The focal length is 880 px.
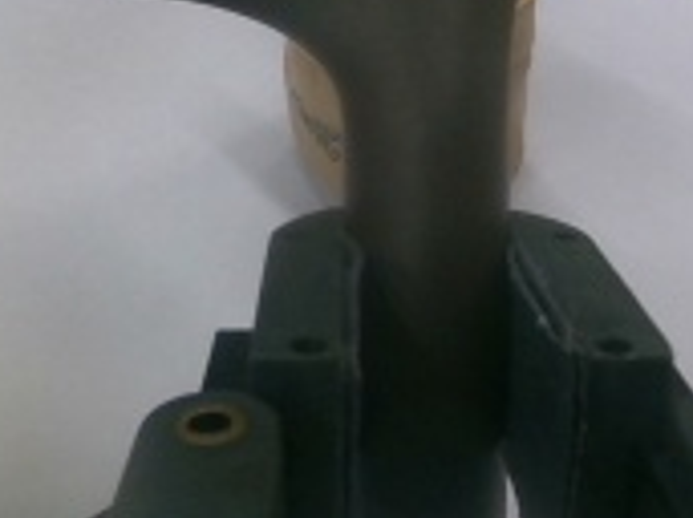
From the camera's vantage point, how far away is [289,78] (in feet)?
0.95

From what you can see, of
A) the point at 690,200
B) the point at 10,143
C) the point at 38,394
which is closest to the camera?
the point at 38,394

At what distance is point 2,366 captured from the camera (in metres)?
0.26

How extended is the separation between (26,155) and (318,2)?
0.28 m

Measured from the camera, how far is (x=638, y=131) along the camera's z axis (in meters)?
0.31

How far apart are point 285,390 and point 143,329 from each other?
0.20 m

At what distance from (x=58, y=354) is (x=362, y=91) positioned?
21.0 centimetres

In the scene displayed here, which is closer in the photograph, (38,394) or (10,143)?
(38,394)

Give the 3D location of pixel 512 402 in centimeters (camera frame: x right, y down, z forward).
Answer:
(1.7, 1.4, 8.8)

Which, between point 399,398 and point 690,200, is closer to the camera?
point 399,398

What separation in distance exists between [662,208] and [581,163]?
0.106 feet

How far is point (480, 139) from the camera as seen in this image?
8.0 centimetres

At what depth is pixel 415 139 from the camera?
0.08 metres

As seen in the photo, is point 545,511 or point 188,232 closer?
point 545,511

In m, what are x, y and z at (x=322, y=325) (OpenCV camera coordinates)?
(-0.002, 0.006, 0.075)

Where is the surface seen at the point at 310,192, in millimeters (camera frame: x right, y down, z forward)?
(-13, -23, 304)

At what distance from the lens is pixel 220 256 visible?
11.30 inches

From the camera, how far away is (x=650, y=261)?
0.27 m

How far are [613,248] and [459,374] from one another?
8.02 inches

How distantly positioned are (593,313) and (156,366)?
19.9cm

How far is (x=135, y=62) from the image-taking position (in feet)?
1.20

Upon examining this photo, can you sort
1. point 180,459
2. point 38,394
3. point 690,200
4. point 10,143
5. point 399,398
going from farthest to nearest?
point 10,143
point 690,200
point 38,394
point 399,398
point 180,459

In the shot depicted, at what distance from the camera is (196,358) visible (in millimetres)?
260
